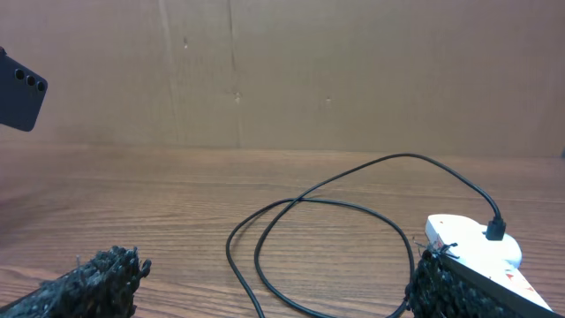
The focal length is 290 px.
Q1. In top-left-origin pixel coordinates, would checking whether the y of the phone at (x=19, y=90) is below the y of the socket at (x=472, y=252) numerically return true?
A1. yes

Q2. Reading this photo right to left, which comes first, the phone at (x=19, y=90) or the socket at (x=472, y=252)?
A2. the socket

Q3. If you swept your eyes down from the top edge of the picture, which of the phone at (x=19, y=90) or the socket at (x=472, y=252) would you come to first?
A3. the phone

Q4. Project the centers of the phone at (x=19, y=90) and the socket at (x=472, y=252) onto the image's horizontal axis. Which end of the resulting interval, right or left, comes from the phone at (x=19, y=90)?
A4. left

